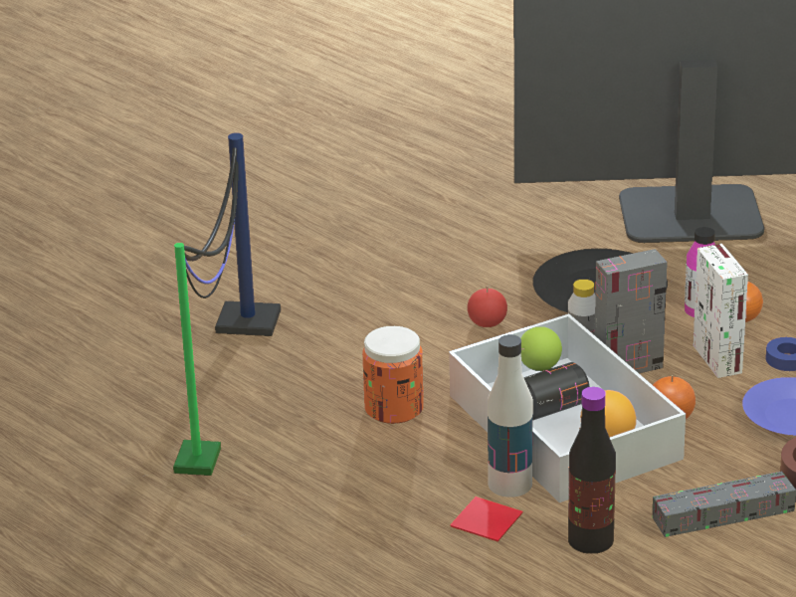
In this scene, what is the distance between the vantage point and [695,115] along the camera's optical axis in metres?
3.723

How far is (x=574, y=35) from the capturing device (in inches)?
144.72

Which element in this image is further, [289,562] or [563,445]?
[563,445]

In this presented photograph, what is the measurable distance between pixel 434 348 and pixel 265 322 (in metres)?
0.260

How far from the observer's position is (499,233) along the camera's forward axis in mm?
3819

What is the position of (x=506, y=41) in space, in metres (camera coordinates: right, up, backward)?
(0.203, 0.478, -4.429)

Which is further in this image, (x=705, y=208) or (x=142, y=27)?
(x=142, y=27)

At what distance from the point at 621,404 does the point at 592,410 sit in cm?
26.6

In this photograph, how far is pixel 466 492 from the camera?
3.222 meters

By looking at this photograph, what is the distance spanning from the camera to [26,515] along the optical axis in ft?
10.506

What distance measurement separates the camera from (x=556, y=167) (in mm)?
3796

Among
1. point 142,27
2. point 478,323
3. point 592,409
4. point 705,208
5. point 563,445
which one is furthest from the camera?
point 142,27

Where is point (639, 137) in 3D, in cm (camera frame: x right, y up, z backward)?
(38.2, 25.4, -377.1)

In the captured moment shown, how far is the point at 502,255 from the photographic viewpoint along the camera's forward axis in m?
3.759

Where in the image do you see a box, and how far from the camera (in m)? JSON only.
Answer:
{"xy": [719, 310], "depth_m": 3.388}

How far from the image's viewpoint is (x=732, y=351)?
3426mm

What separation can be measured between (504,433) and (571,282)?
0.572 m

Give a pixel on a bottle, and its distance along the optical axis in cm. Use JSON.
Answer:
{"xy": [592, 479], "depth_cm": 303.6}

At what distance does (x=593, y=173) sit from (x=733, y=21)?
1.096 feet
